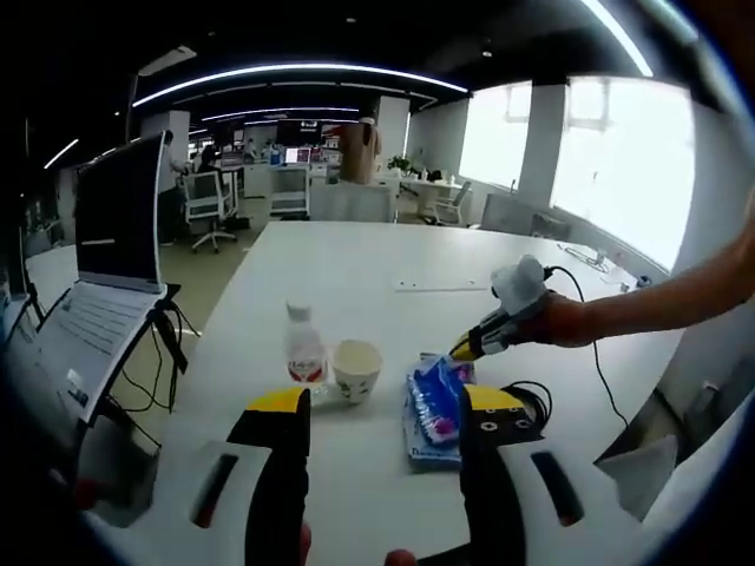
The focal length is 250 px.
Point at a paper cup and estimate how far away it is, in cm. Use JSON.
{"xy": [358, 360], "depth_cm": 33.1}
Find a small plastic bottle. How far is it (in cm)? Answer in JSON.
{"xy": [304, 350], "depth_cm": 27.5}
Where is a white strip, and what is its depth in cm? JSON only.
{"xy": [379, 70], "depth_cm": 335.4}
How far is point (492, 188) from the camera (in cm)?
365.9
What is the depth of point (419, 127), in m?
6.107
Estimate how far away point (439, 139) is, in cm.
517.9
